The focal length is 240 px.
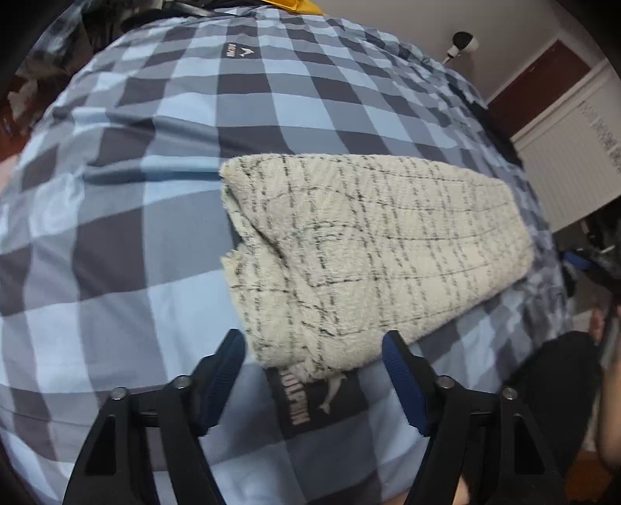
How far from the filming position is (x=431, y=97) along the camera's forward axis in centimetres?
48.8

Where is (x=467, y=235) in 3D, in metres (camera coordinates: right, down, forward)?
(0.176, -0.039, 0.233)

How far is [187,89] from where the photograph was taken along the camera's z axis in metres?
0.232

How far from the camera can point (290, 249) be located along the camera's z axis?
0.534ft

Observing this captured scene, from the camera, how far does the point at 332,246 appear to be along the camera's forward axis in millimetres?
166

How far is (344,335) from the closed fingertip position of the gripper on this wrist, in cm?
3.2

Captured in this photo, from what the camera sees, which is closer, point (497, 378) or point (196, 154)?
point (196, 154)

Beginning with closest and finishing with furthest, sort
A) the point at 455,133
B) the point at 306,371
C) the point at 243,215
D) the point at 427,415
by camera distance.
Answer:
1. the point at 427,415
2. the point at 306,371
3. the point at 243,215
4. the point at 455,133

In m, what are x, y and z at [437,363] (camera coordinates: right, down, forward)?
(0.137, 0.105, 0.227)

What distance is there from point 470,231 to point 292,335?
234 mm

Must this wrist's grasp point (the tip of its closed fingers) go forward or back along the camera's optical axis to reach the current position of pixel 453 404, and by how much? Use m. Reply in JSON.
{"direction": "back", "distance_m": 0.075}

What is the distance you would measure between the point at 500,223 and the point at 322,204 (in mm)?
329

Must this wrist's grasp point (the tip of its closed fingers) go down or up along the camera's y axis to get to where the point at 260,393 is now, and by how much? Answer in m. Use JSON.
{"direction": "down", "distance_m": 0.061}

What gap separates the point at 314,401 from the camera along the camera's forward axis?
17.5cm

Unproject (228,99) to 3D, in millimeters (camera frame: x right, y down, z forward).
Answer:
(-117, -227, 247)

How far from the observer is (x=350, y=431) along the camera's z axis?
0.574 feet

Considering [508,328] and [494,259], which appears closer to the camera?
[494,259]

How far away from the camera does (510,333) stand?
11.68 inches

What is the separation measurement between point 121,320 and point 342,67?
1.899 ft

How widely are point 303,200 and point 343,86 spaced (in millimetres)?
345

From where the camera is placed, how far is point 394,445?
0.182 metres

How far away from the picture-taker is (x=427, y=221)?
0.211 meters

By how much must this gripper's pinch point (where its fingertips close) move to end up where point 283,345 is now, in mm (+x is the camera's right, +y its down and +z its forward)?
(-20, 15, 16)

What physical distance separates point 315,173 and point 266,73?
0.956 feet

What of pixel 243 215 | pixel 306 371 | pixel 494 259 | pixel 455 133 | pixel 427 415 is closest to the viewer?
pixel 427 415

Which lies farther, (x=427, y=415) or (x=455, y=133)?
(x=455, y=133)
